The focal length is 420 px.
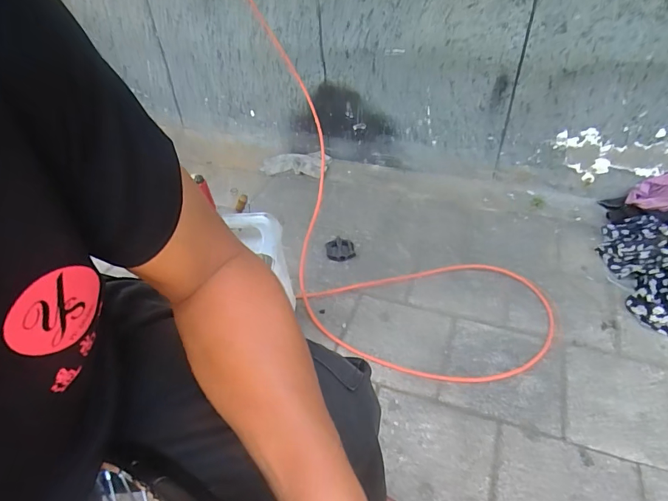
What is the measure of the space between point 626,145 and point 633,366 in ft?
2.789

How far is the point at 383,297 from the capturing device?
3.678 ft

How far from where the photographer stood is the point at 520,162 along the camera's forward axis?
1526 mm

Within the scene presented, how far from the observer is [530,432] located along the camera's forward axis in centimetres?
84.2

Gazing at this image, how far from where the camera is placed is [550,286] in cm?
116.6

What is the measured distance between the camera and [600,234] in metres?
1.331

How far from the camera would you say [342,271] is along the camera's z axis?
121.7 cm

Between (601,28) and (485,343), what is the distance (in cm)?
112.6

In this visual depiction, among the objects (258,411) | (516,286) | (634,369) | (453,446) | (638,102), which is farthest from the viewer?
(638,102)

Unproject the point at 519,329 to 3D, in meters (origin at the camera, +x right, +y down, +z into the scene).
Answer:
(0.460, 0.195, 1.036)

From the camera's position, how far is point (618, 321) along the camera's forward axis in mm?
1067

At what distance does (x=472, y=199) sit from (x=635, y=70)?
65.7cm

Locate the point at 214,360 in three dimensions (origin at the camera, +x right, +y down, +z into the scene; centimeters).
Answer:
(-9.0, 8.3, 31.9)

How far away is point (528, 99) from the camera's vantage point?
1467 mm

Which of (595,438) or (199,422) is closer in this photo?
(199,422)

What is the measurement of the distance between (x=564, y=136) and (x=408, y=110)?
1.827 feet

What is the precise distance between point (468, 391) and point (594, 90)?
1.150 meters

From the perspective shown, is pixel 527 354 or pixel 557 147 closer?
pixel 527 354

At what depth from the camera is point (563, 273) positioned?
1212mm

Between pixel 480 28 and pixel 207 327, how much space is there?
58.13 inches

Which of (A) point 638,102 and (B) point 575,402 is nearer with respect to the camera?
(B) point 575,402

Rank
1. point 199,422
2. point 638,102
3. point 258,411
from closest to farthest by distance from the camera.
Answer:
point 258,411
point 199,422
point 638,102

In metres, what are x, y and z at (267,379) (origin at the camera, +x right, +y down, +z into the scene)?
(-0.047, 0.091, 0.298)
